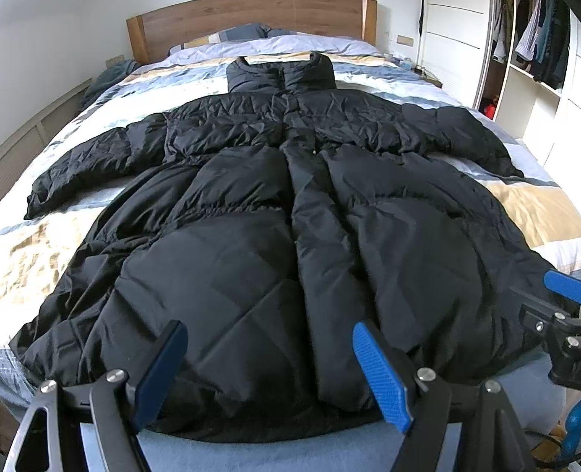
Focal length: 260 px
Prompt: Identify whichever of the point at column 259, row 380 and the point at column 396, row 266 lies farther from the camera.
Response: the point at column 396, row 266

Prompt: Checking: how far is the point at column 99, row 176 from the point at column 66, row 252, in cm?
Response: approximately 14.2 centimetres

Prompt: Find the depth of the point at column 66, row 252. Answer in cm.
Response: approximately 27.4 centimetres

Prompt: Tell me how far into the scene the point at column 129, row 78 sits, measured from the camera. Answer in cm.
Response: approximately 107.7 centimetres

